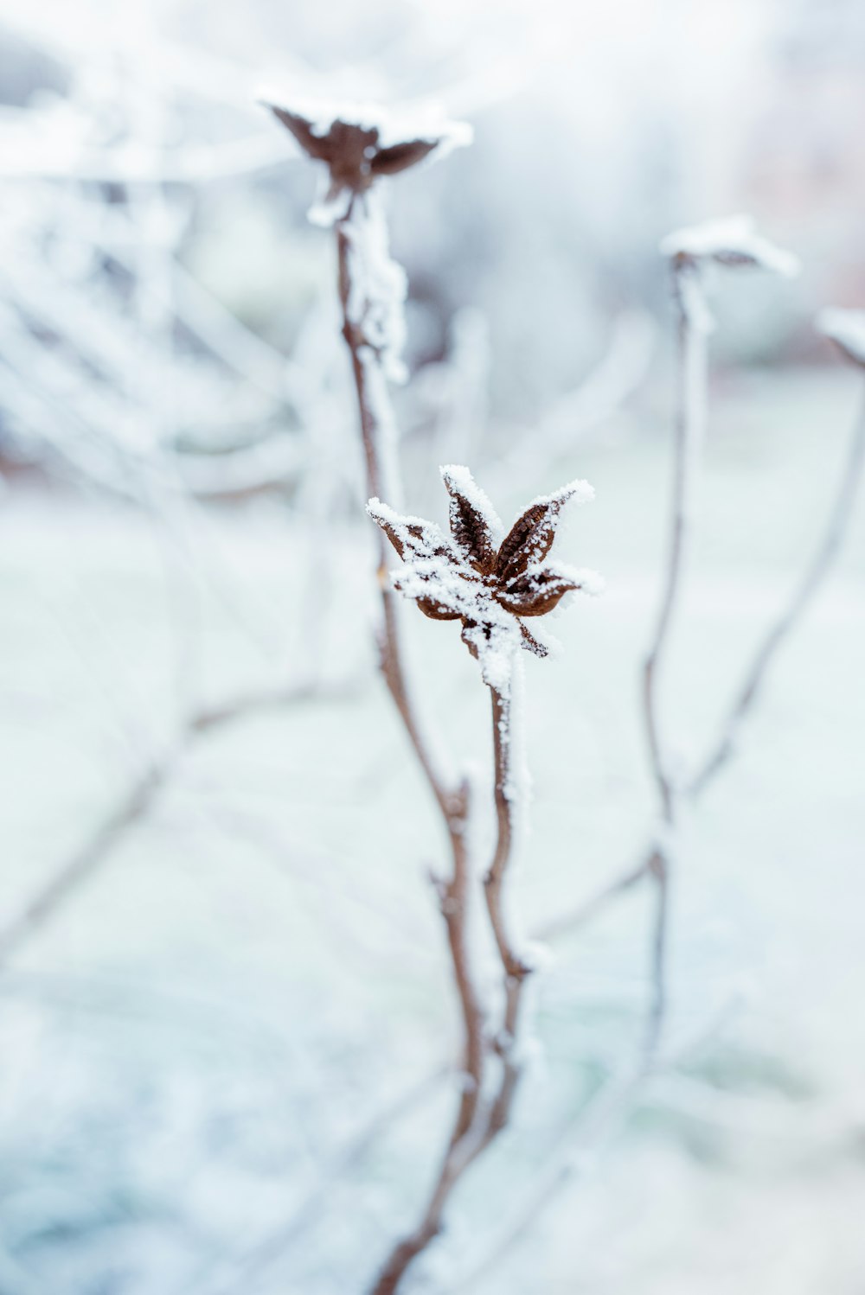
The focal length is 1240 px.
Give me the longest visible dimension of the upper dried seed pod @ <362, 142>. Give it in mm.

approximately 32 mm

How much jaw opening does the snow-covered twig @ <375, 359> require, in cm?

approximately 0.5 cm

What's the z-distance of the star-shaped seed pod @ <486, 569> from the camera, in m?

approximately 0.153 m

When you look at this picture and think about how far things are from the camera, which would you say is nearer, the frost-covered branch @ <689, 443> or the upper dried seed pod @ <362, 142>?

the upper dried seed pod

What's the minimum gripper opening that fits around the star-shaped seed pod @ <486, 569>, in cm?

approximately 2.6 cm

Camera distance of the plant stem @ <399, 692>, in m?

approximately 0.216 m

